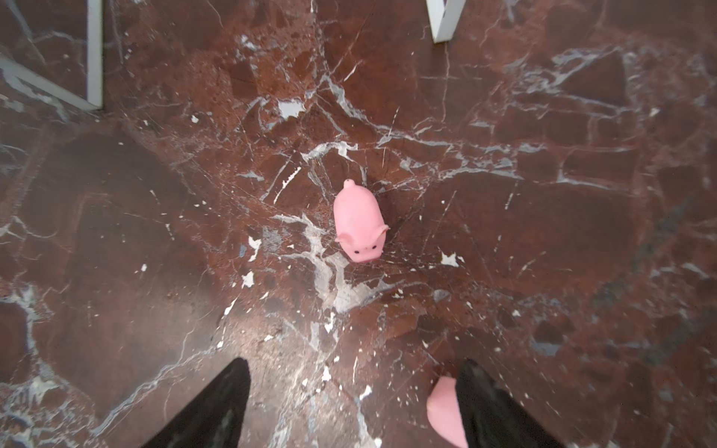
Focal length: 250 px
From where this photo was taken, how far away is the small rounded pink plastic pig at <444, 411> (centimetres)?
The depth is 14.5 centimetres.
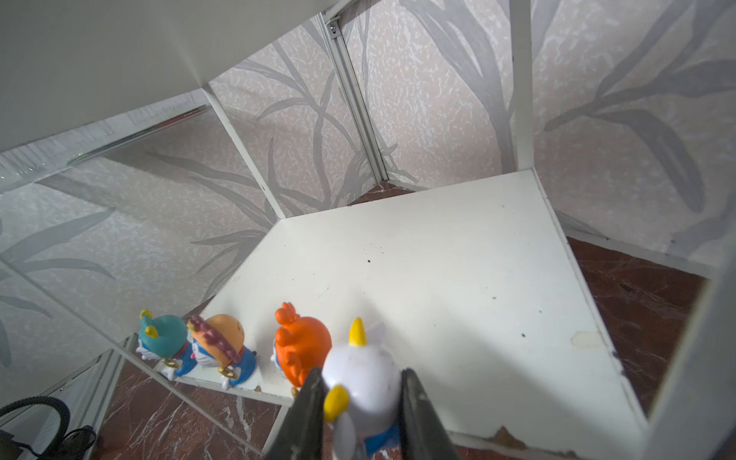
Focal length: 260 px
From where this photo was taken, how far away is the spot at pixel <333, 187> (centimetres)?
The depth is 74.3 centimetres.
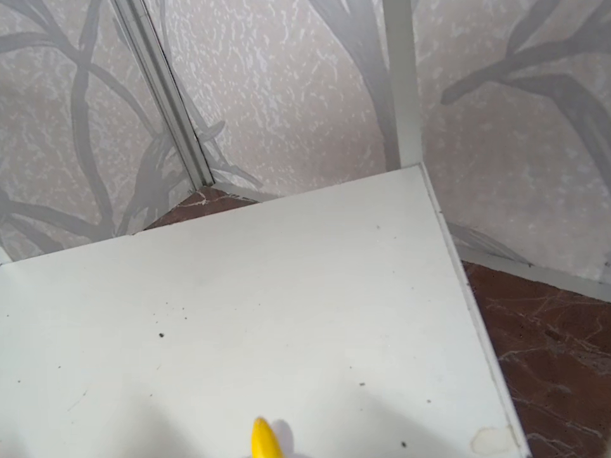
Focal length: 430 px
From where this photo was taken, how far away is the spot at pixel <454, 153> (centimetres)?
The depth is 42.5 centimetres.
